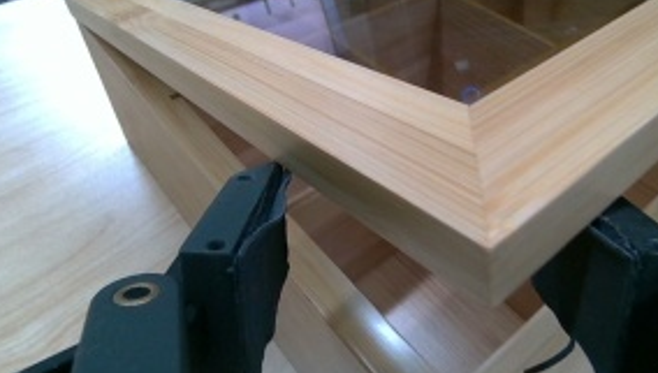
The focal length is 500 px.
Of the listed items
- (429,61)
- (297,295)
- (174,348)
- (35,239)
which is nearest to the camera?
(174,348)

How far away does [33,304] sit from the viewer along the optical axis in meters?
0.215

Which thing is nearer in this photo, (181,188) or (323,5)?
(181,188)

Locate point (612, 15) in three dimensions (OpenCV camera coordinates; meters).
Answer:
(0.144, -0.087, 0.242)

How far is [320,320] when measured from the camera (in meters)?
0.129

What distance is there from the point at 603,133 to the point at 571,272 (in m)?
0.023

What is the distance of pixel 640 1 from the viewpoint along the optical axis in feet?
0.748

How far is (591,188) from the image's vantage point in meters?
0.073

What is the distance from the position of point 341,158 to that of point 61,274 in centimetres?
18.9

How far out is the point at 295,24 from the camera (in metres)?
0.259

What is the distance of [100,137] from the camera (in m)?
0.281

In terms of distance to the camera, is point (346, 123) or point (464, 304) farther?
point (464, 304)

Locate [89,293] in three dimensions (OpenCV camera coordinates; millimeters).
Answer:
(-100, 45, 218)

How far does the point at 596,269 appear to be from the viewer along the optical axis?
74mm

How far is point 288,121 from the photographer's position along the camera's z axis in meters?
0.092

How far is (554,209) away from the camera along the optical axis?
0.068 meters

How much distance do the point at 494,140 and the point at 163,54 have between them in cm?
10.4

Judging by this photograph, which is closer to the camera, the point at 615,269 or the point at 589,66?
the point at 615,269

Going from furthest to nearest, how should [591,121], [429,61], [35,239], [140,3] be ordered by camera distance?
[429,61] > [35,239] > [140,3] > [591,121]

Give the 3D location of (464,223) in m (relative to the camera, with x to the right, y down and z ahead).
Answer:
(0.018, 0.005, 0.067)

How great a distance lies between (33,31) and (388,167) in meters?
0.367

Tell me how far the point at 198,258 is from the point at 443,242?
3.4 cm

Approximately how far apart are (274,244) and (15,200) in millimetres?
223
